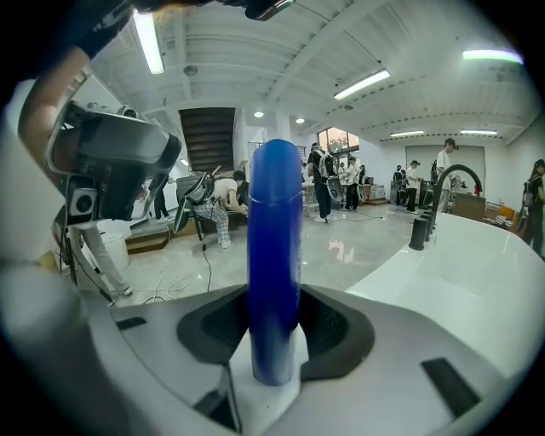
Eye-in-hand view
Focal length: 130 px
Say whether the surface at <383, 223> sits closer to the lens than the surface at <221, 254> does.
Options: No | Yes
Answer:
No
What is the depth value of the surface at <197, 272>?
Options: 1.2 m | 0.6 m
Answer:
1.2 m
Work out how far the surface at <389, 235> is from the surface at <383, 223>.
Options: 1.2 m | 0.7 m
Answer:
0.7 m
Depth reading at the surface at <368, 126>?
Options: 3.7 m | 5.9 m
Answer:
3.7 m
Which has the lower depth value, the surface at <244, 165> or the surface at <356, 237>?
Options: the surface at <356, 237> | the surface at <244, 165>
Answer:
the surface at <356, 237>
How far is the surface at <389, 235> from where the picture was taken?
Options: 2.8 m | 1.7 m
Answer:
1.7 m
